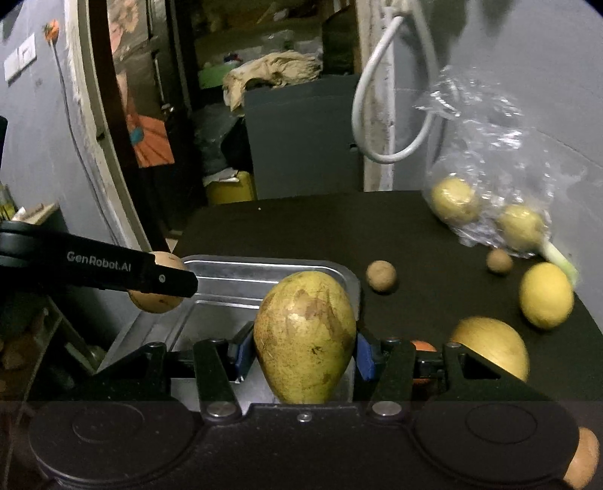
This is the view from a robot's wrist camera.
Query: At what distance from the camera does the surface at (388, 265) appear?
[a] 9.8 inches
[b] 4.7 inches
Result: a
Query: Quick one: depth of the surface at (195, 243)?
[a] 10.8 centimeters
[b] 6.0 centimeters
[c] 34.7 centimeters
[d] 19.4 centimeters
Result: c
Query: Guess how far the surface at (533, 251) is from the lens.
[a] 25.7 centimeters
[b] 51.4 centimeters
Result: a
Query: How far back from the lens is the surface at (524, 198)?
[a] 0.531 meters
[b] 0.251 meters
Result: b
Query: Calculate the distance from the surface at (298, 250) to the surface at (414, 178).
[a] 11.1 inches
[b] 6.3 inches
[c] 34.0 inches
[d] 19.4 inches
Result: d
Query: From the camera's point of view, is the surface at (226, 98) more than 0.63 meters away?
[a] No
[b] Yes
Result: b
